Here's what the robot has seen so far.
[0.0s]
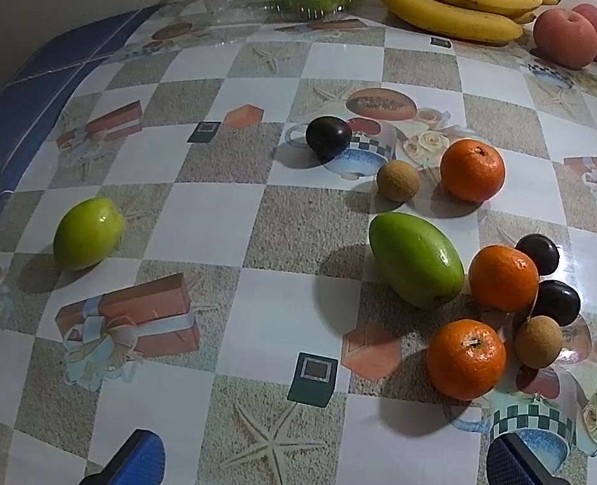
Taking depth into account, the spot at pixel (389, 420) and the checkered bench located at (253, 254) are 4.6in apart.
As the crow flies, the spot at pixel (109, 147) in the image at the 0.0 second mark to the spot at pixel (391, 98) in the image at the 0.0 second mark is 9.1in.
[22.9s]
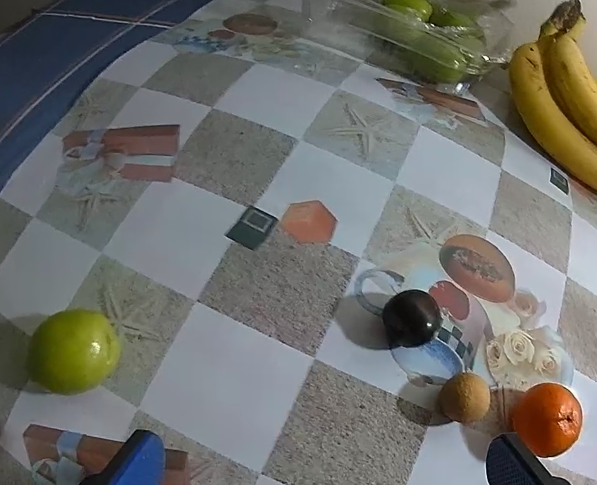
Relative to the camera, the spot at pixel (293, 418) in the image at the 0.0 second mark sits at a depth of 6.6in.
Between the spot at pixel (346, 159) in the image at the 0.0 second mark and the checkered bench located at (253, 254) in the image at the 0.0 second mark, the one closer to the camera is the checkered bench located at (253, 254) in the image at the 0.0 second mark.
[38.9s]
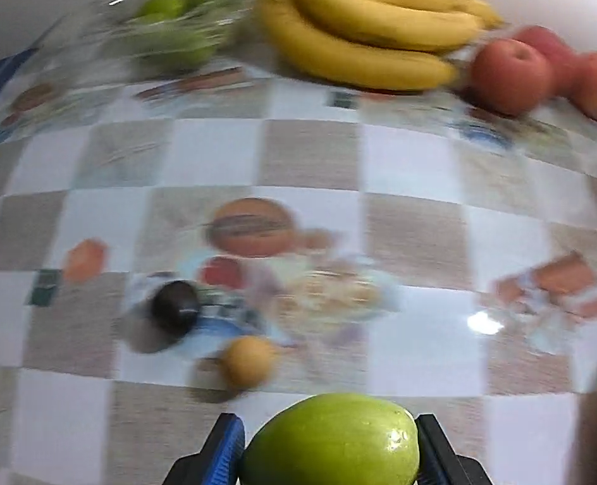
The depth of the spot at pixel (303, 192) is 9.4in.
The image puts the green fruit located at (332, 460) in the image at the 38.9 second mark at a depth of 3.1in.
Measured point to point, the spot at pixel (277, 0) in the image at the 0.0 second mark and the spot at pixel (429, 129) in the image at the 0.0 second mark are 9.7in apart.
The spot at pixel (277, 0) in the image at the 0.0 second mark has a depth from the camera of 14.7in.
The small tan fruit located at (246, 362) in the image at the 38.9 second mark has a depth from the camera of 6.5in.
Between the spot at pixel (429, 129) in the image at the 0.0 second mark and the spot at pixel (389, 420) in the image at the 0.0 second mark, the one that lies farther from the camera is the spot at pixel (429, 129) in the image at the 0.0 second mark.
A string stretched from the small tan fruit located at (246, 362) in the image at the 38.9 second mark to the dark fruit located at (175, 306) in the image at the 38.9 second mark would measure 1.8in.
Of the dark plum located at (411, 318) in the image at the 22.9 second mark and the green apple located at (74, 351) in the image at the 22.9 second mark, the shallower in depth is the green apple.
